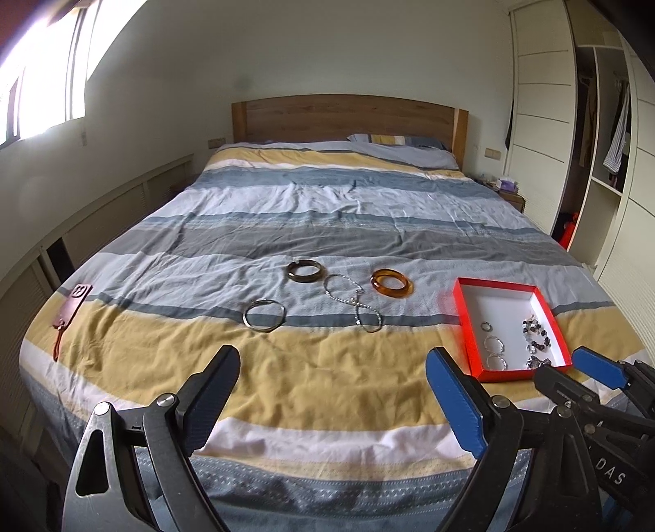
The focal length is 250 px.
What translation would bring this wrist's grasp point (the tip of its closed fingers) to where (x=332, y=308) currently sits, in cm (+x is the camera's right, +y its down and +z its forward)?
(-0.1, 1.4, 28.8)

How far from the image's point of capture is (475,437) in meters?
0.06

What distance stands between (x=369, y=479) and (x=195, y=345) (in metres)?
0.30

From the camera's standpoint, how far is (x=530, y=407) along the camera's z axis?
0.781 feet

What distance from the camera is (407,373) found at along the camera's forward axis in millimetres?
319

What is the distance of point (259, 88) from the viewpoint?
58.26 inches

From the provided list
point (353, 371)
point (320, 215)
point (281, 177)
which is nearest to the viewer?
point (353, 371)

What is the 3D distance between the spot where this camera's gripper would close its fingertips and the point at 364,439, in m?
0.18

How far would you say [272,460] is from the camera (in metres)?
0.21

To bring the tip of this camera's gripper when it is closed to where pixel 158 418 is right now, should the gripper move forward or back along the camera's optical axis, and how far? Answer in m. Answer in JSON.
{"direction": "back", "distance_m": 0.074}

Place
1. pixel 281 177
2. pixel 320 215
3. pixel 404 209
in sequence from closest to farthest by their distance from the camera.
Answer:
pixel 320 215, pixel 404 209, pixel 281 177

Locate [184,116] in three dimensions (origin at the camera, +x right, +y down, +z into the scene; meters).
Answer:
(-1.245, -1.354, 1.501)

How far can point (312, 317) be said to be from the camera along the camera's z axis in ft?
1.32

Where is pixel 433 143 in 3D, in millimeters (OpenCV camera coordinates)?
(743, -1003, 1570)

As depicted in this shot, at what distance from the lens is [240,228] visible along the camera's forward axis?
0.66 meters

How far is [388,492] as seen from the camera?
0.18 meters

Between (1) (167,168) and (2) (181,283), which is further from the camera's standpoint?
(1) (167,168)

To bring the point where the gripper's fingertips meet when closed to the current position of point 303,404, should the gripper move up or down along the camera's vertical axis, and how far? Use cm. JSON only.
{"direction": "down", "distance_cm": 11.2}

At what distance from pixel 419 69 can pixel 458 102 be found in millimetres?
409

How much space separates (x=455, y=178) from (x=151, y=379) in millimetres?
1602

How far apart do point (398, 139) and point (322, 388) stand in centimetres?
179.8

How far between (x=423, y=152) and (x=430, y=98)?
0.56m

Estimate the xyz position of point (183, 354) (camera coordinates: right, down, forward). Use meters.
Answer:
(-0.227, 0.114, 0.322)

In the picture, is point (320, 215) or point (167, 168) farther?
point (167, 168)

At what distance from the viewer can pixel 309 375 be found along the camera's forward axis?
306 millimetres

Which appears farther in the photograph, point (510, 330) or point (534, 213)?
point (534, 213)

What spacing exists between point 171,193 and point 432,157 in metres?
1.97
